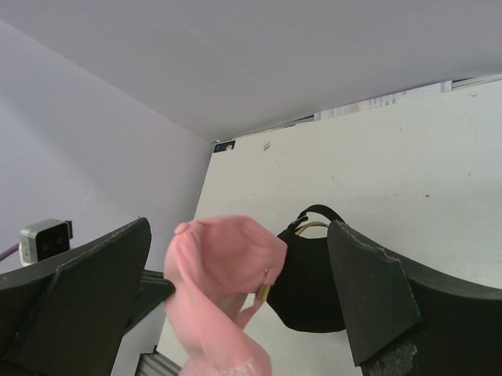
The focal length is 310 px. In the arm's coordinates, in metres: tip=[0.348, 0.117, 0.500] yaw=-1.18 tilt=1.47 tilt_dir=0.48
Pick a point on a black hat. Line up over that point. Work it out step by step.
Black hat: at (310, 282)
Where the gripper would land: (465, 329)
Error right in the picture ≈ -0.118 m
Error up in the picture ≈ 0.045 m
Picture right, in the arm's axes = (cos(yaw), sin(yaw)) = (cos(-1.18), sin(-1.18)) = (0.381, -0.925)
Picture up, in the arm's axes = (-sin(yaw), cos(yaw)) = (0.925, 0.381)
Move = error right × picture right + error up × picture up = -0.118 × (0.381, -0.925) + 0.045 × (0.925, 0.381) = (-0.003, 0.126) m
Target = tip + move = (0.348, 0.117) + (-0.003, 0.126) = (0.345, 0.243) m
Distance to move = √((-0.003)² + 0.126²) = 0.126 m
Lined up already (within 0.02 m)? 0.126 ≥ 0.02, so no
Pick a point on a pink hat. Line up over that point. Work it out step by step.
Pink hat: at (223, 290)
Where the gripper would land: (465, 329)
Error right in the picture ≈ -0.148 m
Error up in the picture ≈ 0.018 m
Picture right, in the arm's axes = (cos(yaw), sin(yaw)) = (cos(-1.18), sin(-1.18)) = (0.381, -0.925)
Picture up, in the arm's axes = (-sin(yaw), cos(yaw)) = (0.925, 0.381)
Move = error right × picture right + error up × picture up = -0.148 × (0.381, -0.925) + 0.018 × (0.925, 0.381) = (-0.040, 0.144) m
Target = tip + move = (0.348, 0.117) + (-0.040, 0.144) = (0.308, 0.261) m
Distance to move = √((-0.040)² + 0.144²) = 0.149 m
Lined up already (within 0.02 m)? 0.149 ≥ 0.02, so no
